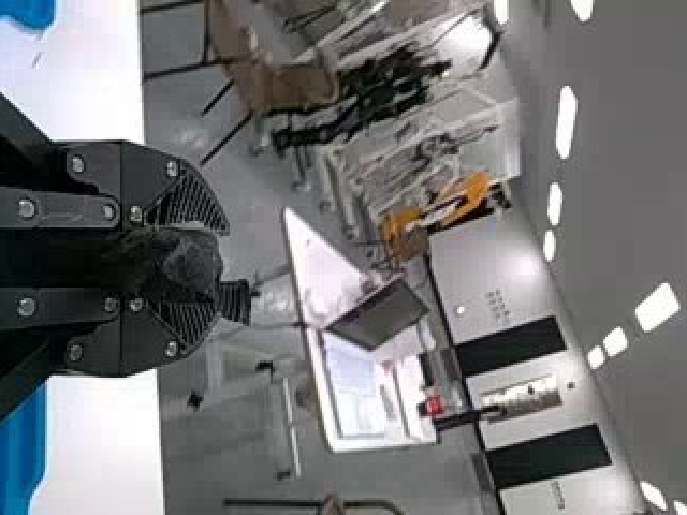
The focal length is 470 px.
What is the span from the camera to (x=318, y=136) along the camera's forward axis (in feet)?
10.979

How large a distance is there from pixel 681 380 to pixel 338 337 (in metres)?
4.963

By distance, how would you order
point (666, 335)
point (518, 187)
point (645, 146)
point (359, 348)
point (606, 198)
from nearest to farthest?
point (359, 348) < point (645, 146) < point (666, 335) < point (606, 198) < point (518, 187)

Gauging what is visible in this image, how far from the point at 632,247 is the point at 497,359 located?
13.519 ft

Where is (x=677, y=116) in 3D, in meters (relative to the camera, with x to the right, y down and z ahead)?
(2.362, -0.998, 3.120)

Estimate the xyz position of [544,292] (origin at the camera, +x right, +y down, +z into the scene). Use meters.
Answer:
(3.563, 0.628, 8.045)

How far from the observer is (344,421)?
1.041 meters

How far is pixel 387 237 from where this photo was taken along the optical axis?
6.302 meters

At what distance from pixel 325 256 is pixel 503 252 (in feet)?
24.160

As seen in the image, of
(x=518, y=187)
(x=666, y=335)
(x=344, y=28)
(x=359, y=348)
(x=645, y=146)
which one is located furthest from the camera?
(x=518, y=187)

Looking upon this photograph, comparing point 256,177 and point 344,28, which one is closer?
point 256,177

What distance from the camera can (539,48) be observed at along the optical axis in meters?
5.520

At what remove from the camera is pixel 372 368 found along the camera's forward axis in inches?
54.15

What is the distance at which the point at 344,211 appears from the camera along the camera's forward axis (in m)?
4.629

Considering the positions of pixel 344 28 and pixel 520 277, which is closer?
pixel 344 28

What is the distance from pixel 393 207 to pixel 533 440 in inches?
207.09

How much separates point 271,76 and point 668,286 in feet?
13.249

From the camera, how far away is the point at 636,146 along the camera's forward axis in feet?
12.775

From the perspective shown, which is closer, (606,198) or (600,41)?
(600,41)

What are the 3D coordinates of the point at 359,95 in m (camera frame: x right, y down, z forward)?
(0.114, -1.111, 3.183)

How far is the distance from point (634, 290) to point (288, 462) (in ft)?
15.151

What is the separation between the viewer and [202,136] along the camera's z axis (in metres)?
2.498

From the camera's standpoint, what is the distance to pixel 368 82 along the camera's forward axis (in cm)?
309.6
